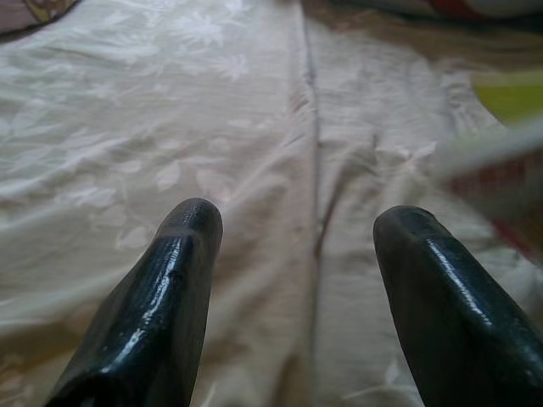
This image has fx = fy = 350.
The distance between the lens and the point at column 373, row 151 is 38 centimeters.
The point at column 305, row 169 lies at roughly 32 centimeters from the camera.
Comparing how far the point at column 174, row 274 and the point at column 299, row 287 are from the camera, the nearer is the point at column 174, row 274.
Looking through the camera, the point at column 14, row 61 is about 38 centimeters away.
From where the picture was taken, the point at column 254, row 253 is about 26 centimeters away.
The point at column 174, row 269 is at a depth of 7 centimeters.
